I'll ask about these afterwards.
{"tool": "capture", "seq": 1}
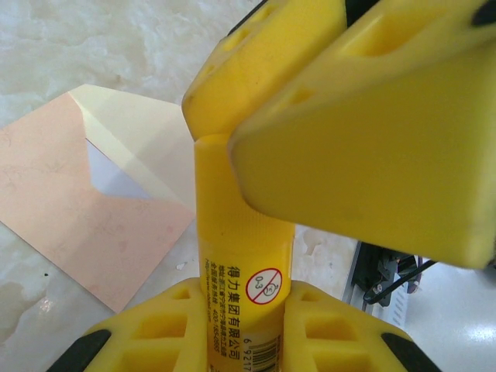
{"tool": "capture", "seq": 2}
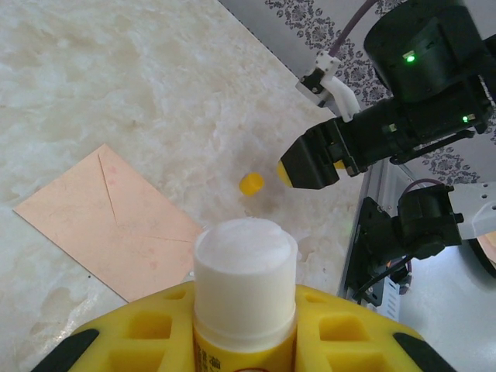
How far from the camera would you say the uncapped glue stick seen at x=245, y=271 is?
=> About 59 millimetres
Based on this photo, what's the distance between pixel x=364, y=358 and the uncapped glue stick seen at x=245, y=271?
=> About 29 millimetres
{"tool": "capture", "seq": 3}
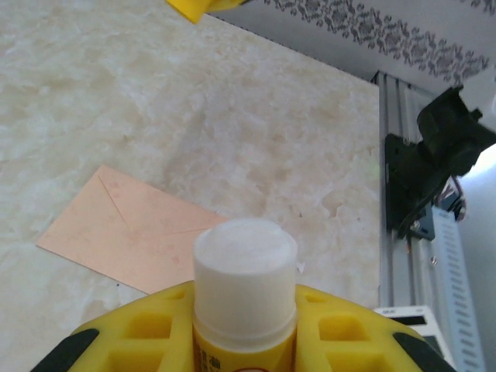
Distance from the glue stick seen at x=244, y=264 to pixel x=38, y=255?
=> About 302 millimetres
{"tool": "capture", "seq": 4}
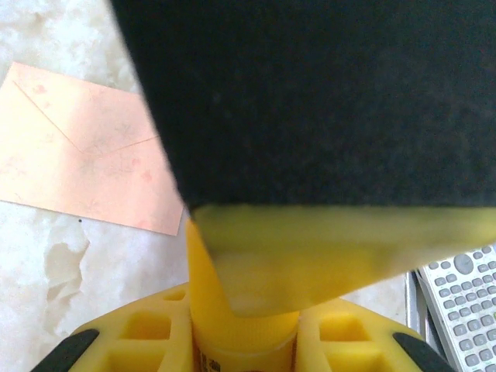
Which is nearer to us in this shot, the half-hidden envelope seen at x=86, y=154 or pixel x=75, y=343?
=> Pixel x=75, y=343
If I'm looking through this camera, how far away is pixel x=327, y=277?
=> About 42 millimetres
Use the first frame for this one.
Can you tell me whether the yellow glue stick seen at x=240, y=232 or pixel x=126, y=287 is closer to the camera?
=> The yellow glue stick seen at x=240, y=232
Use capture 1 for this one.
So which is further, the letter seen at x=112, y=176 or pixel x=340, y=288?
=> Pixel x=340, y=288
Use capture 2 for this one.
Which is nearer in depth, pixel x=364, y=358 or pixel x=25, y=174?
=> Pixel x=364, y=358
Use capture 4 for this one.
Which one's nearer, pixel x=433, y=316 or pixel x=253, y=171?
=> Pixel x=253, y=171
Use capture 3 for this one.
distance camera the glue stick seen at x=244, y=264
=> About 60 millimetres
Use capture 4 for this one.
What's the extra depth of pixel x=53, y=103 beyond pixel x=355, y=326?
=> About 174 millimetres
